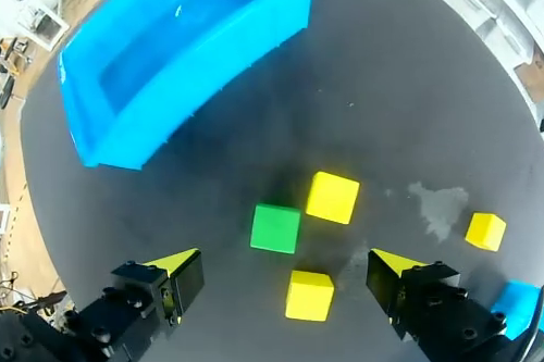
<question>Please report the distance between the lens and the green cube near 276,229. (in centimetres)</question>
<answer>14.8 centimetres</answer>
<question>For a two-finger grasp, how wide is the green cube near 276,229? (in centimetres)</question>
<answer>3.1 centimetres</answer>
